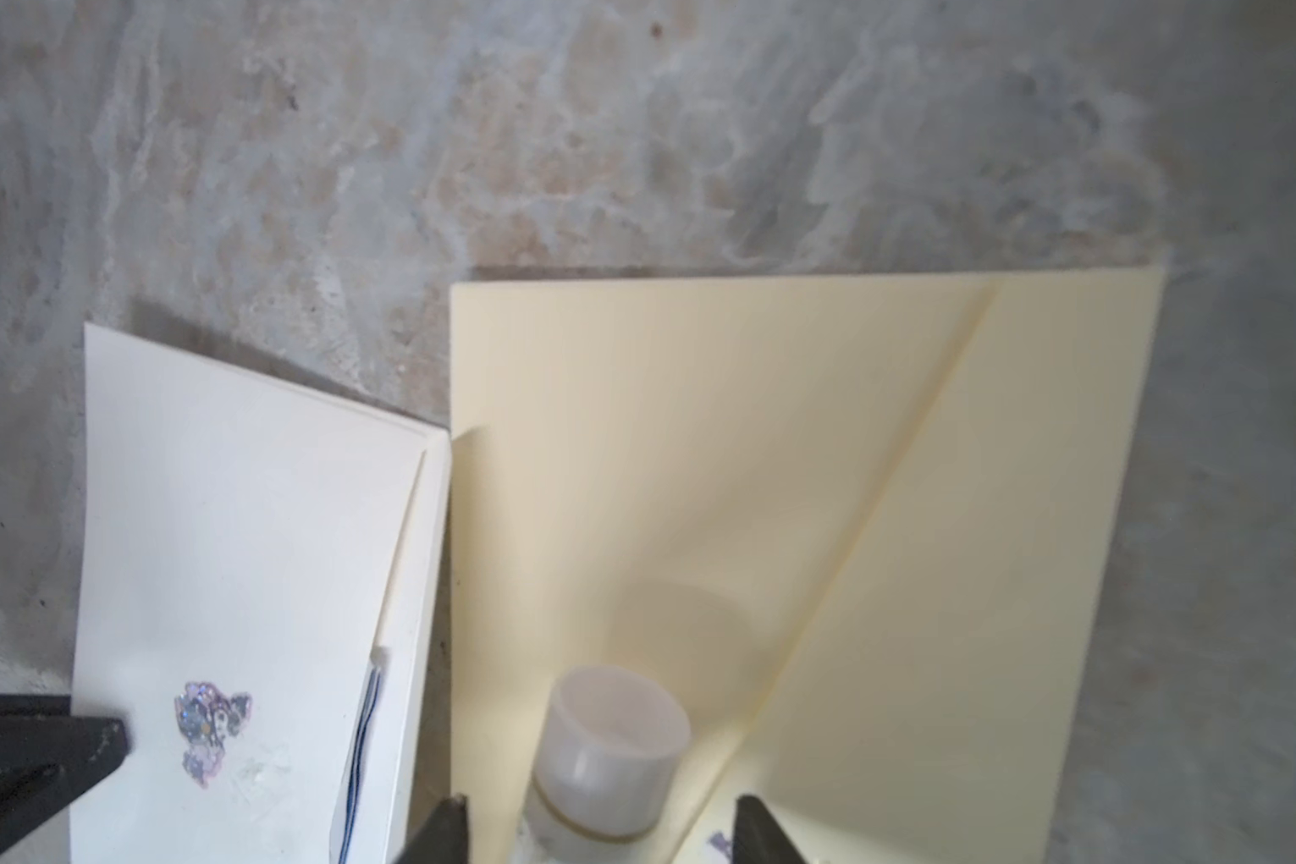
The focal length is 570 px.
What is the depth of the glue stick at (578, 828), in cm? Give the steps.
True span ~ 2.2 cm
Opposite edges: (522, 814), (647, 846)
Span in pixels = sqrt((647 - 522)**2 + (846 - 814)**2) = 129 px
Depth = focal length * true span / span in pixels = 570 * 2.2 / 129 = 9.7 cm
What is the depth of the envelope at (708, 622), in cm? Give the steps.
True span ~ 11.4 cm
Opposite edges: (453, 622), (1090, 622)
Span in pixels = 1090 - 453 = 637 px
Depth = focal length * true span / span in pixels = 570 * 11.4 / 637 = 10.2 cm
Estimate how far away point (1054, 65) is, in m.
0.077
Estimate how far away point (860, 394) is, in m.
0.091
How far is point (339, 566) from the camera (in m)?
0.141
